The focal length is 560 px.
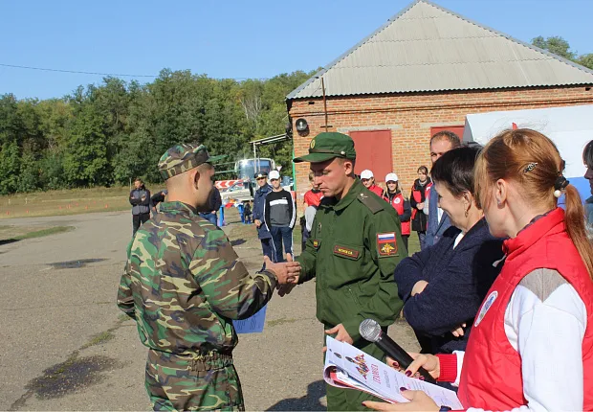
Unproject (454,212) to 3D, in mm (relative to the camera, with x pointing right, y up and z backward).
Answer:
(684, -27, -2438)

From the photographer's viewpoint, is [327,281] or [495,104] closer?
[327,281]

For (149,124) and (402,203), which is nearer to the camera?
(402,203)

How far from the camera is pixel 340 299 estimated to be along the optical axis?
3.20 meters

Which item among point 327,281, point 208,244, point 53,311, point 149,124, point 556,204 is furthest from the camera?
point 149,124

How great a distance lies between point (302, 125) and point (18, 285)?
10719 millimetres

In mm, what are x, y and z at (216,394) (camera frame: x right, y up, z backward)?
(-374, -880, -2643)

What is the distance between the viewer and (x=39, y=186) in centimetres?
7431

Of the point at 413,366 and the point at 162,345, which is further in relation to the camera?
the point at 162,345

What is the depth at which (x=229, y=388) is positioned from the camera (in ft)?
8.84

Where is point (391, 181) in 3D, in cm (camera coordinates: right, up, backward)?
(179, 46, -1059)

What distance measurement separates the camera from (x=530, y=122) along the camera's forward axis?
7.17ft

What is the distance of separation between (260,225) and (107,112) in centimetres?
7247

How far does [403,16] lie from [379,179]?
7.14 metres

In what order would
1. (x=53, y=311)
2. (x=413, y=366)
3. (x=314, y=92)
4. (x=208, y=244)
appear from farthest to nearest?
(x=314, y=92)
(x=53, y=311)
(x=208, y=244)
(x=413, y=366)

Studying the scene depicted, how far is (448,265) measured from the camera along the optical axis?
7.76 feet

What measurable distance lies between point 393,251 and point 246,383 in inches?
109

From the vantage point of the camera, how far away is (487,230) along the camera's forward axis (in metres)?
2.32

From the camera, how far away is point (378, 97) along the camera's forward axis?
64.3 ft

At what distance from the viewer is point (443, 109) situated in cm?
1956

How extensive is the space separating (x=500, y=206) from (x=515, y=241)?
0.12 m

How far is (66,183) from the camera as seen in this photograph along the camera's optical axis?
244 feet

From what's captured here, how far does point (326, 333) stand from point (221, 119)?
66184mm
